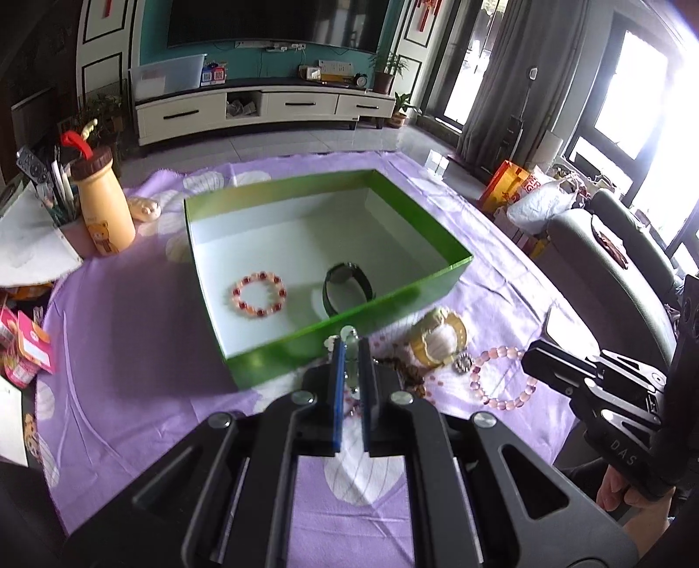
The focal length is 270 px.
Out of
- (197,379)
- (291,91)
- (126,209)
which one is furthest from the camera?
(291,91)

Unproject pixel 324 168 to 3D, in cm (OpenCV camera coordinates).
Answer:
(-5.0, -21.8, 50.6)

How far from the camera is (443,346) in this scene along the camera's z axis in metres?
0.28

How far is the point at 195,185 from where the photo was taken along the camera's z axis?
395 mm

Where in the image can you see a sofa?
(612, 271)

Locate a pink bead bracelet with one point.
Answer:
(502, 375)

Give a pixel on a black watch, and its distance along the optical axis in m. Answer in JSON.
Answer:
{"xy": [347, 286], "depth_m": 0.311}

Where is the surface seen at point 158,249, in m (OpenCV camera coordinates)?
(-0.251, -0.036, 0.287)

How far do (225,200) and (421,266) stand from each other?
26.9 cm

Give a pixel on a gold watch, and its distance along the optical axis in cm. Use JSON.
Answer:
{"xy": [438, 340], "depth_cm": 29.0}

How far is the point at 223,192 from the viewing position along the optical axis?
278mm

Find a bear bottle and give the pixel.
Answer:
(102, 205)

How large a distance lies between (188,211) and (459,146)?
252.6cm

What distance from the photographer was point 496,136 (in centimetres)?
180.0

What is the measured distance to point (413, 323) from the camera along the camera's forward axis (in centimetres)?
30.0

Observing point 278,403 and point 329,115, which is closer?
point 278,403

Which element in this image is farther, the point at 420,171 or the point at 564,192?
the point at 564,192

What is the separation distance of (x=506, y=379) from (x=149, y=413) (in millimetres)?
383

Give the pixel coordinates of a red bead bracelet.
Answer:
(258, 295)

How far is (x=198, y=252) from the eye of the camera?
0.974 feet

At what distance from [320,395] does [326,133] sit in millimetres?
2120

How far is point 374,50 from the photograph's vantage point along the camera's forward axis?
171.2 centimetres

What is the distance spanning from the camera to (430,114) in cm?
260.6
